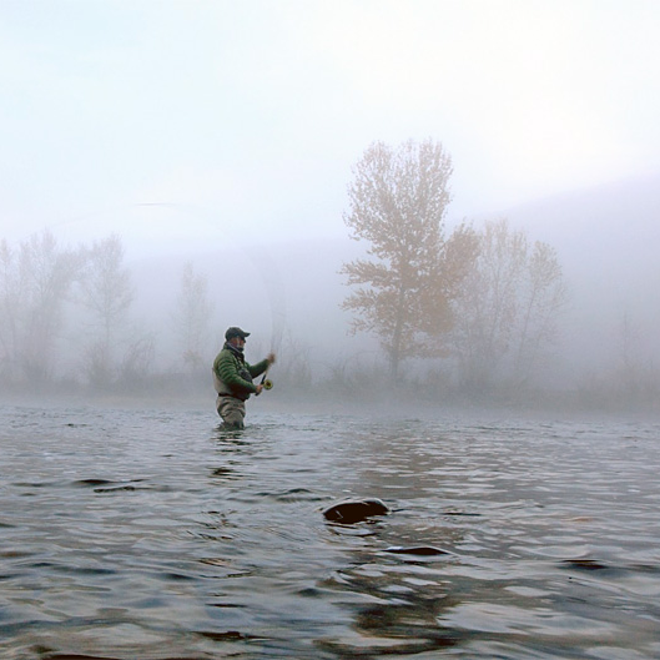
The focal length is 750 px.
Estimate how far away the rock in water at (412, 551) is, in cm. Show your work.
Edge pixels: (385, 551), (447, 551)
Physical span ≈ 35.1 cm
Apparent span = 447 − 385 = 62 px
Depth = focal length × physical span ÷ apparent span = 750 × 35.1 ÷ 62 = 424.6 cm
